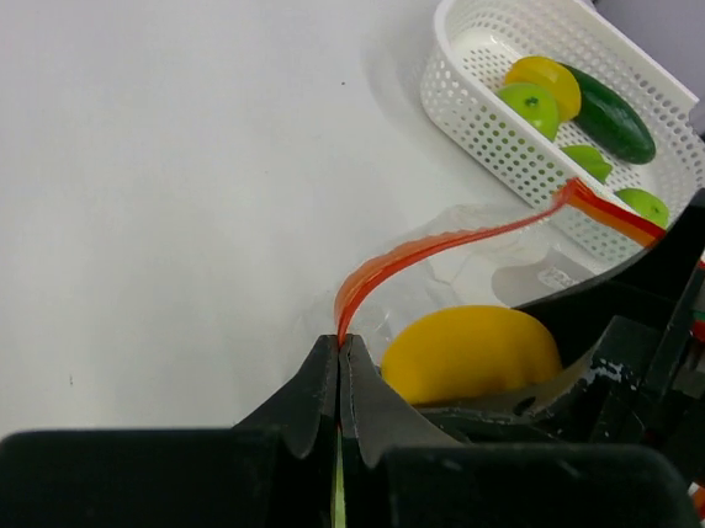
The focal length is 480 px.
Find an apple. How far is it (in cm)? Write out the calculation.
Pixel: (529, 100)
Endpoints: (511, 84), (558, 123)
Size in the image = √((558 - 511)² + (123 - 84)²) = 61 px
Real size ≈ 6.0 cm
Depth = focal length × real size / size in the image = 480 × 6.0 / 61 = 47.2 cm
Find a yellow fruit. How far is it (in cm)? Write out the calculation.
Pixel: (540, 70)
Endpoints: (515, 63), (581, 105)
Size in the image = √((581 - 515)² + (105 - 63)²) = 78 px
Real size ≈ 9.0 cm
Depth = focal length × real size / size in the image = 480 × 9.0 / 78 = 55.4 cm
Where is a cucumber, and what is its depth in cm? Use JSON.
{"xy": [608, 118], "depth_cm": 55.1}
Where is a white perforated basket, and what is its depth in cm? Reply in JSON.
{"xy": [484, 27], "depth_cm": 58.1}
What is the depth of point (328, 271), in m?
0.406
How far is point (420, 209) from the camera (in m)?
0.462
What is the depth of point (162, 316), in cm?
34.9
